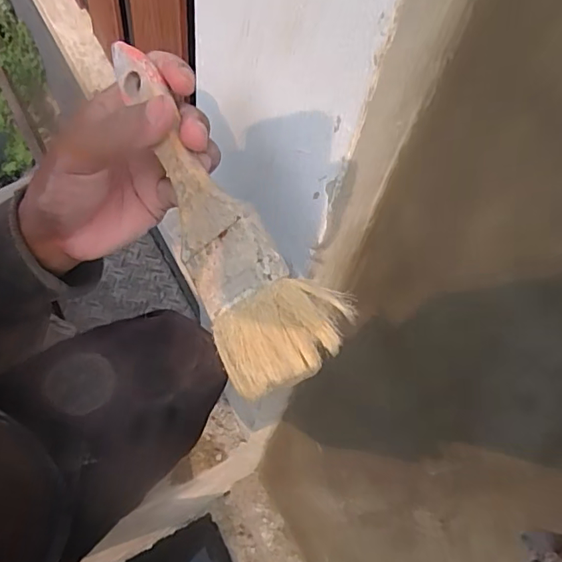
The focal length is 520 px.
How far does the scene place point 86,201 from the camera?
262mm

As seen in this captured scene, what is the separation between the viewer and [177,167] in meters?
0.25

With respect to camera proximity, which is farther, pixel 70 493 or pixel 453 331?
pixel 70 493

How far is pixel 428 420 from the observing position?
0.35m

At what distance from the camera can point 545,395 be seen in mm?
257

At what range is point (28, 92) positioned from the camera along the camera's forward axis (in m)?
1.46

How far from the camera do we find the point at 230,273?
0.23m

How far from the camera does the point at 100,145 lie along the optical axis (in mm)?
246

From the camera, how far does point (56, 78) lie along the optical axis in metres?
1.39

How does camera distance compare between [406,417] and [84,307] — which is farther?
[84,307]

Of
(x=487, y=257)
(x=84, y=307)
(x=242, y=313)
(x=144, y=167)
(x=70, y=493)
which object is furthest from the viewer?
(x=84, y=307)

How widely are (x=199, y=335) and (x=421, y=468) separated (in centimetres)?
27.7

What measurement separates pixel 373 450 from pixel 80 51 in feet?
2.51

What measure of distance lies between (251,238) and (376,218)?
118 mm

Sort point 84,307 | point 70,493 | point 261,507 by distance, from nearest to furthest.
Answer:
point 70,493, point 84,307, point 261,507

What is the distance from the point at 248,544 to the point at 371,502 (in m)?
0.58

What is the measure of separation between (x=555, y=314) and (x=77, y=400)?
0.42m

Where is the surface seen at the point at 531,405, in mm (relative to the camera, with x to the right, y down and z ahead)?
(118, 59, 269)

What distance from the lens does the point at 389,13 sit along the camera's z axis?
0.19 m

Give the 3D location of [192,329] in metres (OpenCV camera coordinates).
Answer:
(-0.104, 0.054, 0.583)

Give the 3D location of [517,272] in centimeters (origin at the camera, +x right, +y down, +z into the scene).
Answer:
(10.1, -0.5, 23.9)

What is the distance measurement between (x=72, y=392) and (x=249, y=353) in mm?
329

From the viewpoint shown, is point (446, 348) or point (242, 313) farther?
point (446, 348)
